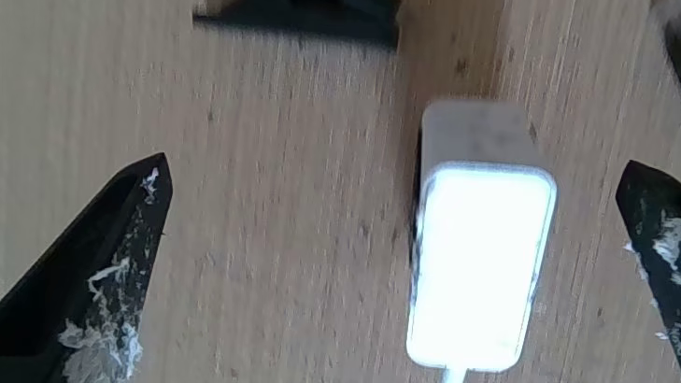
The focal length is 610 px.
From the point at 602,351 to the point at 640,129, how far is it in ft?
0.247

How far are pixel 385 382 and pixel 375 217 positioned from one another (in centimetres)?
6.0

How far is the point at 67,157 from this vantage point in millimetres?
201

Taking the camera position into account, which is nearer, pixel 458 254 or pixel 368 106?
pixel 458 254

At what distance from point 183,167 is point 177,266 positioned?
1.38 inches

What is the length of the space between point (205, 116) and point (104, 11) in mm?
45

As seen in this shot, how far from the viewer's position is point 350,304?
0.680ft

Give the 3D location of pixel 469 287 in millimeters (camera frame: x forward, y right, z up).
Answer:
(141, 30, -22)

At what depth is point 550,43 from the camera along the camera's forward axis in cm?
18.7

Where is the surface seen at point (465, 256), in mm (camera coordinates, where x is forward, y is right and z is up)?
(137, 28, -15)

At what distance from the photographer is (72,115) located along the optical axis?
19.8cm

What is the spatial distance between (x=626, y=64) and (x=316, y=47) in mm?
97

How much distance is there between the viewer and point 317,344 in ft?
0.691

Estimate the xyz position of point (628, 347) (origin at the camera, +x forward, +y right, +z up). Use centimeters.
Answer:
(20.1, 9.7, -5.3)

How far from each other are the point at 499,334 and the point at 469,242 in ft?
0.089

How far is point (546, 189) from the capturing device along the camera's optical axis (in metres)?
0.127

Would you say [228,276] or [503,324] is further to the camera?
[228,276]

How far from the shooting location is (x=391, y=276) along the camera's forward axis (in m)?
0.204

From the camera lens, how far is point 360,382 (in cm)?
21.1

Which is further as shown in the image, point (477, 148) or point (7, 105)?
point (7, 105)

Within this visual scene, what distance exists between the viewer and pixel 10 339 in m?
0.078
